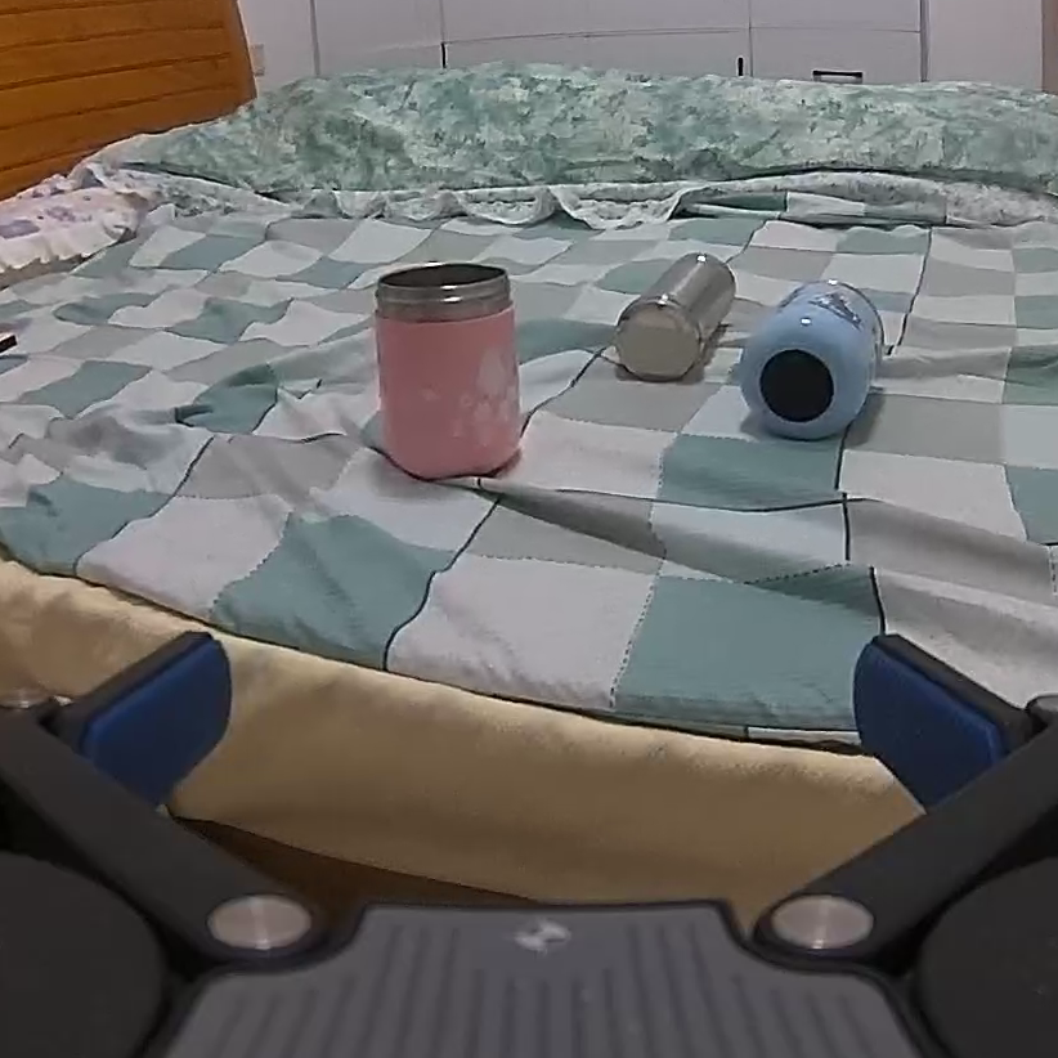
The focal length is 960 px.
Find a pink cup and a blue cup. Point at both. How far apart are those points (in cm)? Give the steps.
Pink cup: pixel (448, 373), depth: about 51.3 cm
Blue cup: pixel (808, 361), depth: about 54.3 cm
Offset across the image: about 20.5 cm
Depth offset = 54.3 - 51.3 = 3.0 cm
Total distance = sqrt(offset across the image^2 + depth offset^2) = sqrt(20.5^2 + 3.0^2) = 20.7 cm
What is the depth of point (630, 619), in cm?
38.7
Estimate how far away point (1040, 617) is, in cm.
33.2
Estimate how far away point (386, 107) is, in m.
1.465
